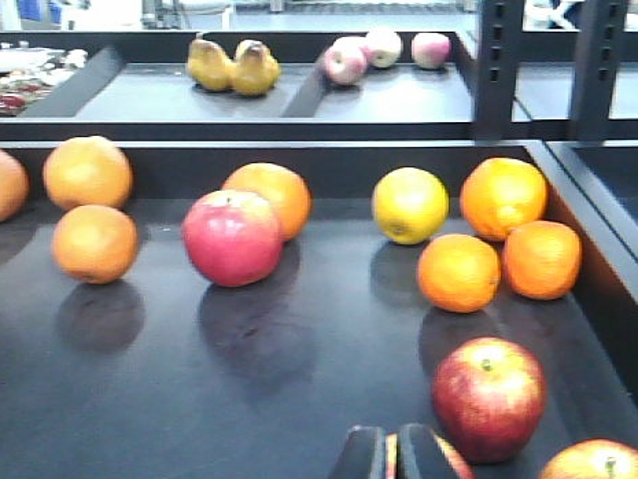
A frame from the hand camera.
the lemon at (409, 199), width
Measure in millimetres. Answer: Somewhere near 84 millimetres.
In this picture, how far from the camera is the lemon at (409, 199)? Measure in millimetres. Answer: It's about 731 millimetres away.
